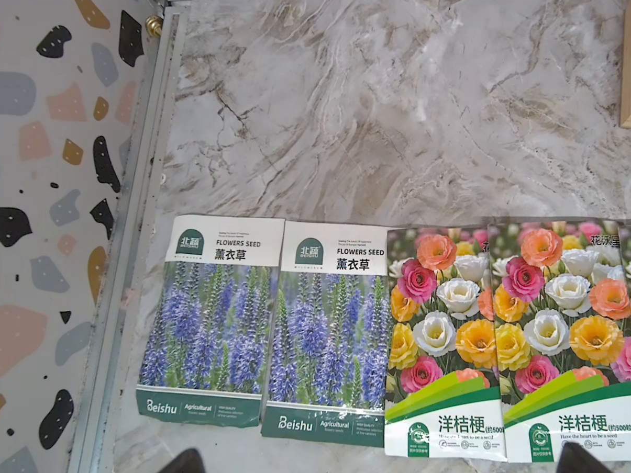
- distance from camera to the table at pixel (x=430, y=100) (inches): 13
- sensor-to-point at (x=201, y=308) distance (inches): 13
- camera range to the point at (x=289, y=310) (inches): 12
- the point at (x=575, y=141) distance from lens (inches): 11
